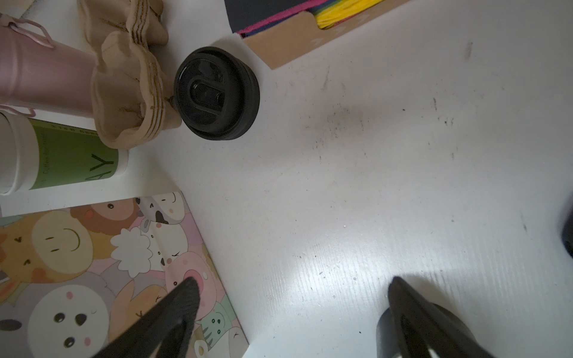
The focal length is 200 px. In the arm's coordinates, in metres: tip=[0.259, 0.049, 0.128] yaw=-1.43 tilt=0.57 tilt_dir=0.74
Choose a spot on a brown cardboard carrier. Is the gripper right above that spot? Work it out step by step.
Brown cardboard carrier: pixel (293, 38)
Going straight down, the gripper lands at: (330, 225)
Gap right in the image ≈ -0.026 m
Gap up in the image ≈ 0.164 m
Image right, in the arm's axes = (cos(yaw), sin(yaw)) = (cos(-1.43), sin(-1.43)) = (0.140, -0.990)
Image up, in the arm's axes = (-sin(yaw), cos(yaw)) = (0.990, 0.140)
Move = gap right × image right + gap up × image up = -0.026 × (0.140, -0.990) + 0.164 × (0.990, 0.140) = (0.159, 0.049) m
Target = tip + move = (0.259, 0.049) + (0.159, 0.049) = (0.418, 0.098) m
Distance to move = √(0.159² + 0.049²) = 0.166 m
Lined up (within 0.02 m)? 0.166 ≥ 0.02, so no
